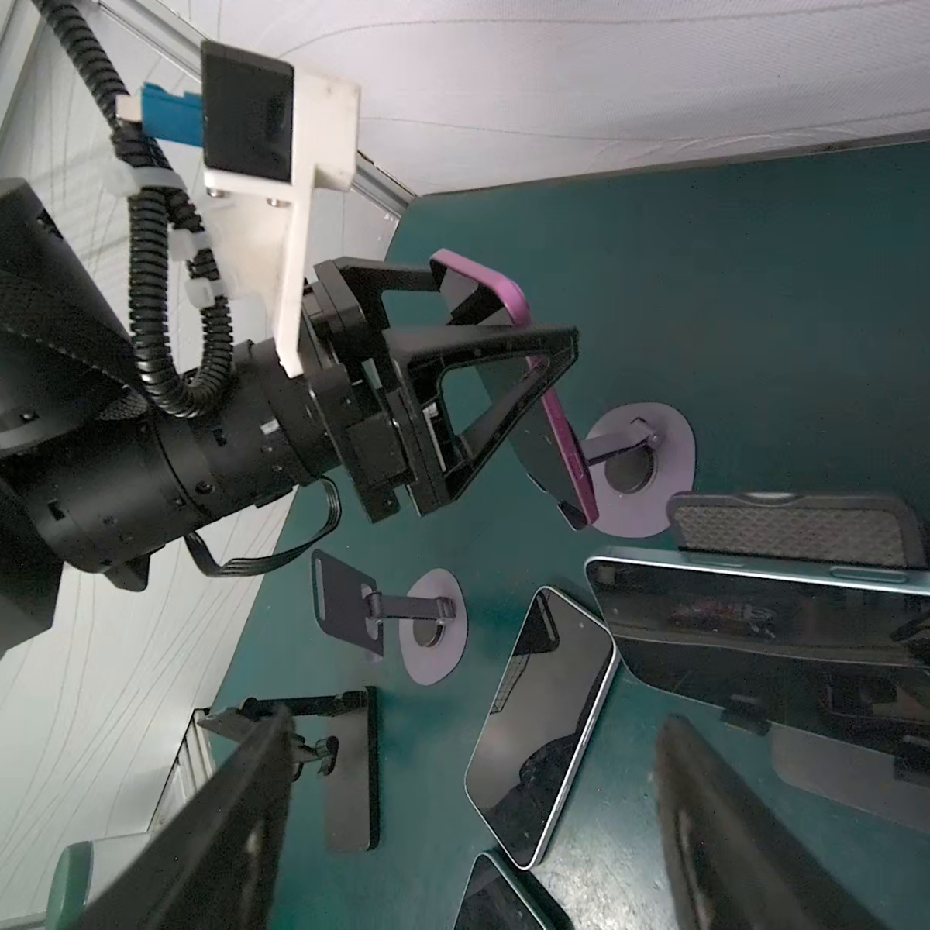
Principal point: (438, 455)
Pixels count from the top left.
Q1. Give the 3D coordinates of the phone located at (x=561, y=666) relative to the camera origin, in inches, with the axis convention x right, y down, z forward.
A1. 2.3, 5.1, 13.0

